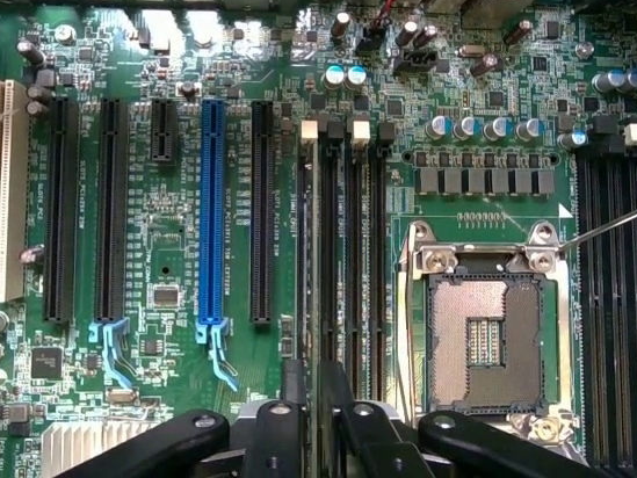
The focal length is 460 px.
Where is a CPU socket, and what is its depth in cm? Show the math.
Position in the image: (487, 326)
Endpoints: (484, 413), (486, 274)
Apparent span = √((486 - 484)² + (413 - 274)²) = 139 px
Real span ≈ 5.9 cm
Distance from the camera = focal length × real span / apparent span = 460 × 5.9 / 139 = 19.5 cm
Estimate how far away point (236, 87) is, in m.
0.197
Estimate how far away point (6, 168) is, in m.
0.176
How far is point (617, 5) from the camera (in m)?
0.208
